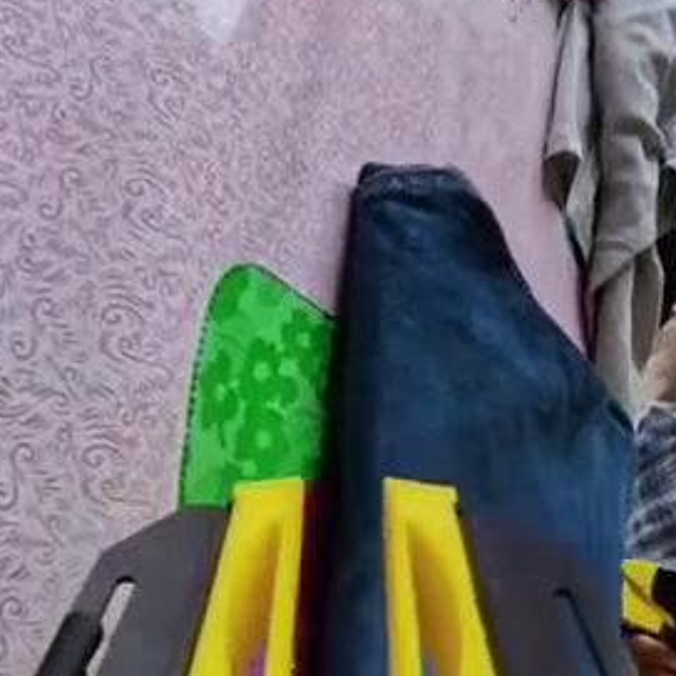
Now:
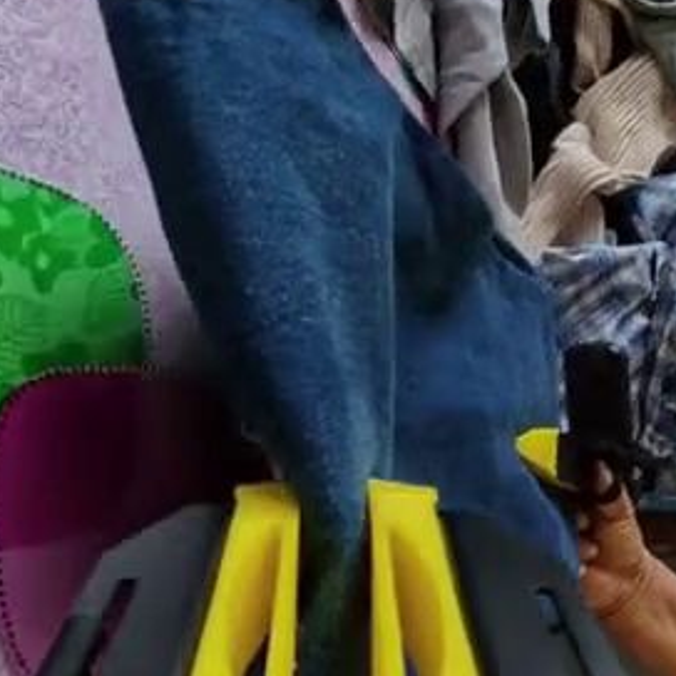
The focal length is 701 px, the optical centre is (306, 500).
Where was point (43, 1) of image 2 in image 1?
[347, 156]
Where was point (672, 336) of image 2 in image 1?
out of view
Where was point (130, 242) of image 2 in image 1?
hidden
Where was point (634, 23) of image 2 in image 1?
out of view
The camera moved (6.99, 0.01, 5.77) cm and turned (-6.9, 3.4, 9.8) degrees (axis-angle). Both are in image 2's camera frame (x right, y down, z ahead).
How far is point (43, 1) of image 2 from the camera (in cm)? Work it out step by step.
In image 1: (347, 156)
Lens distortion: too large to triangulate
Depth: about 20.3 cm
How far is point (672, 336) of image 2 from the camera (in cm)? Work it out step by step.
In image 1: out of view, so can't triangulate
Depth: about 73.0 cm
